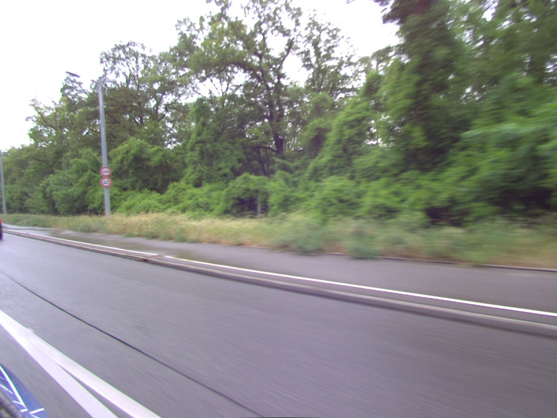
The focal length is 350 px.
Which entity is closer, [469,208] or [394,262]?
[394,262]

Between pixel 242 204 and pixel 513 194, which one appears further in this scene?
pixel 242 204

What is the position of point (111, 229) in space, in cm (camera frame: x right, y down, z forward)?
(-940, 109, 1973)

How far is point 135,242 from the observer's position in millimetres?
14961

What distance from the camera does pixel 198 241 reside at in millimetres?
13401

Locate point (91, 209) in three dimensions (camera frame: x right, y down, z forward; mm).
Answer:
(-15309, 18, 28766)

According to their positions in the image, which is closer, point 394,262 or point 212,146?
point 394,262

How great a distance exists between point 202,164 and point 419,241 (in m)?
20.9

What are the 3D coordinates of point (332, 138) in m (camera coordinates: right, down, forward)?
(3.01, -3.84, 19.29)

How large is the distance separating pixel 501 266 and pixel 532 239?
1.01m

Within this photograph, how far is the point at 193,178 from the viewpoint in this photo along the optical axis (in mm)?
25620

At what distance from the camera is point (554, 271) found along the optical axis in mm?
5985

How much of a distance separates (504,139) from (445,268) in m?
3.86

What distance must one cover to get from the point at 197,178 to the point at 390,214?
17.7 m

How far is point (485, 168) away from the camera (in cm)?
968

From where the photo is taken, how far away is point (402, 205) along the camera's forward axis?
36.8ft

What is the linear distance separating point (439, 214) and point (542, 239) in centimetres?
419

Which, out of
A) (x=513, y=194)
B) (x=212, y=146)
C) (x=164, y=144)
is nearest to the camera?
(x=513, y=194)

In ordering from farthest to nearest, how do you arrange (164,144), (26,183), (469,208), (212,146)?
(26,183) → (164,144) → (212,146) → (469,208)

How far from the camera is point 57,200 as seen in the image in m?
32.7

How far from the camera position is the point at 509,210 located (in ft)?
29.4

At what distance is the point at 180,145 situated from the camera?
34942 millimetres

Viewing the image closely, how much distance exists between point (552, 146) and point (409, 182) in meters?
5.32
